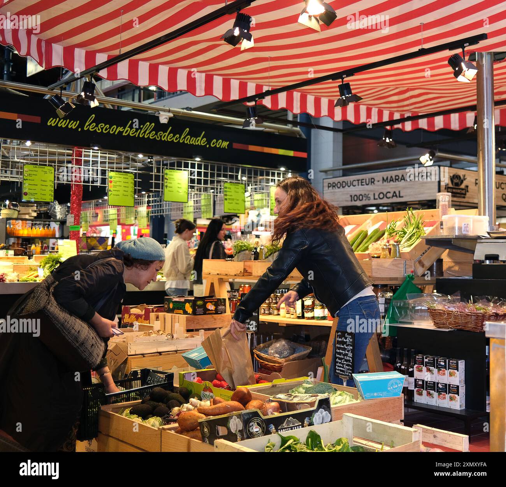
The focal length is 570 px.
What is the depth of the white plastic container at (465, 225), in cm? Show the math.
Edges: (442, 225), (488, 225)
Real size ~ 37.9 cm
Size in pixels = 488 - 442 = 46 px
Distance from the camera = focal length * real size / size in pixels = 570 * 37.9 / 46 = 469.6 cm
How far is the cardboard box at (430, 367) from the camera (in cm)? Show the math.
Edges: (430, 355), (430, 381)
Real size ~ 19.4 cm
Size in pixels = 381 - 355 = 26 px
Distance from the camera = focal length * real size / size in pixels = 570 * 19.4 / 26 = 425.3 cm
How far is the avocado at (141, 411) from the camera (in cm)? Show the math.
Edges: (129, 411), (153, 411)
Real size ~ 11.2 cm
Size in pixels = 153 - 129 = 24 px
Distance from the camera = focal length * real size / size in pixels = 570 * 11.2 / 24 = 266.0 cm
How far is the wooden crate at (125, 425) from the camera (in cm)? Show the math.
Edges: (98, 430), (161, 430)
Real size ~ 28.9 cm
Size in pixels = 161 - 98 = 63 px
Distance from the camera = focal length * real size / size in pixels = 570 * 28.9 / 63 = 261.5 cm
